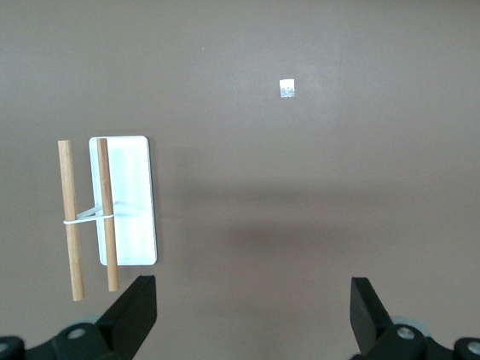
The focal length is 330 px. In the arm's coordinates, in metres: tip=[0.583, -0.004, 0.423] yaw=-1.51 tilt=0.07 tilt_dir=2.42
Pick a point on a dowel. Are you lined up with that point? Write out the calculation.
Dowel: at (65, 148)
Spot straight below the gripper: (281, 161)
Gap right in the picture ≈ -0.303 m
Gap up in the picture ≈ 0.042 m
Picture right, in the arm's axes = (cos(yaw), sin(yaw)) = (cos(-1.51), sin(-1.51)) = (0.061, -0.998)
Picture up, in the arm's axes = (-sin(yaw), cos(yaw)) = (0.998, 0.061)
Move = gap right · picture right + gap up · picture up = -0.303 · (0.061, -0.998) + 0.042 · (0.998, 0.061) = (0.023, 0.305) m
Goal = tip + move = (0.583, -0.004) + (0.023, 0.305) = (0.606, 0.301) m
Length of the move = √(0.023² + 0.305²) = 0.306 m
Lined up (within 0.02 m)? 0.306 ≥ 0.02, so no
